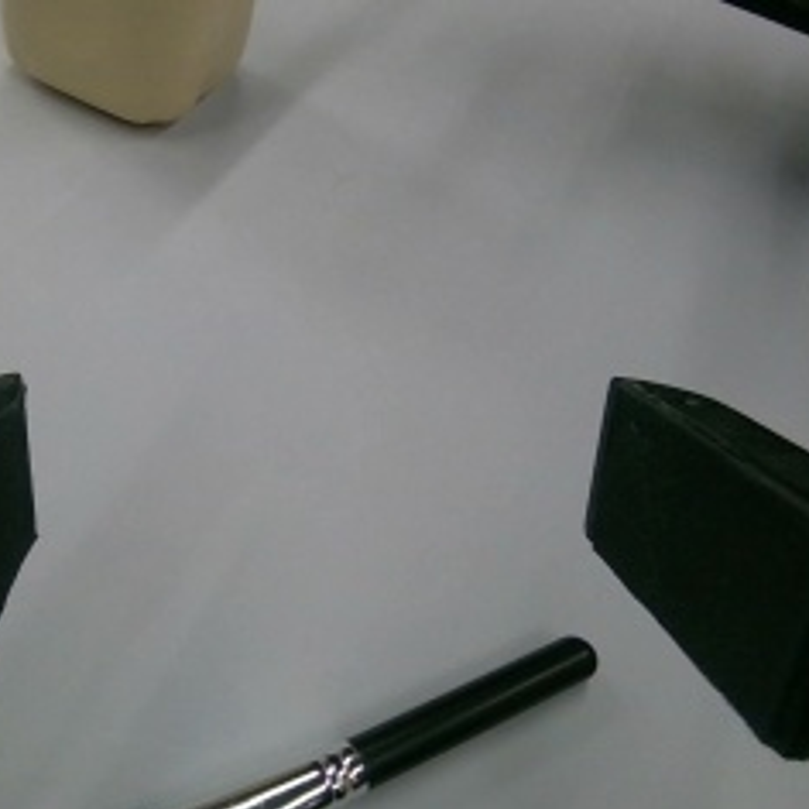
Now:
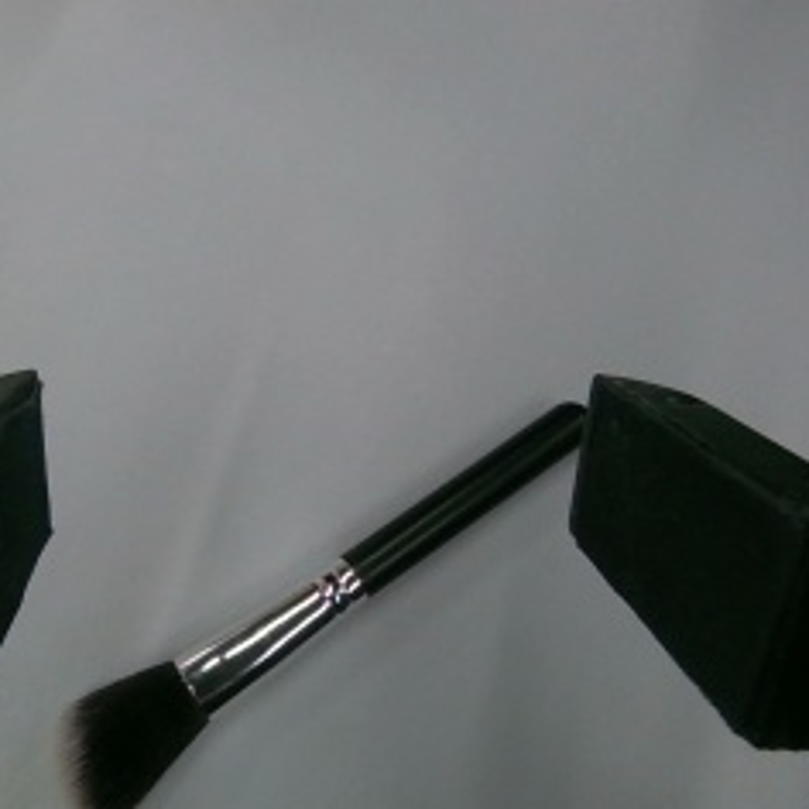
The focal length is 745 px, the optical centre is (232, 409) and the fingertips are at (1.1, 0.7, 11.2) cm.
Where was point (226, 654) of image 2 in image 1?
out of view
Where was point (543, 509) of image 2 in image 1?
[557, 734]
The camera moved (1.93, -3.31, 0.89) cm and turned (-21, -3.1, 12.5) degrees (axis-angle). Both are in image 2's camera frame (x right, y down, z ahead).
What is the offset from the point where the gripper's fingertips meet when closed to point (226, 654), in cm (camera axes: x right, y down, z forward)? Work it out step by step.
Match in image 1: out of view, so can't triangulate
Depth by eye ~ 17.3 cm
Right of the camera = (x - centre x) * depth / focal length = (226 - 232) * 17.3 / 745 = -0.1 cm
Down from the camera = (y - centre y) * depth / focal length = (654 - 409) * 17.3 / 745 = 5.7 cm
Offset = (right, down, depth) - fingertips = (-0.1, 5.7, 17.3) - (1.1, 0.7, 11.2) = (-1.2, 5.0, 6.1) cm
Between the fingers? no
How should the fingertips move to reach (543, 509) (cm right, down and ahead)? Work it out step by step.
Match in image 1: (557, 734)
Lens distortion: small
Corrected for the turn = (557, 734) rotated by (21, 3.1, -12.5) degrees = (613, 372)
Shift in y = 372 - 509 = -137 px
Pixels from centre = 372 - 409 = -37 px
Depth = (focal length * move down - pixels from centre * move ahead) / shift = (745 * (-3.31) - (-37) * 0.89) / (-137) = (-2465.95 - (-32.93)) / (-137) = -2433.02 / (-137) = 17.8 cm
Right of the camera = (x - centre x) * depth / focal length = (543 - 232) * 17.8 / 745 = 7.4 cm
Down from the camera = (y - centre y) * depth / focal length = (509 - 409) * 17.8 / 745 = 2.4 cm
Offset = (right, down, depth) - fingertips = (7.4, 2.4, 17.8) - (1.1, 0.7, 11.2) = (6.3, 1.7, 6.6) cm
Between the fingers? no
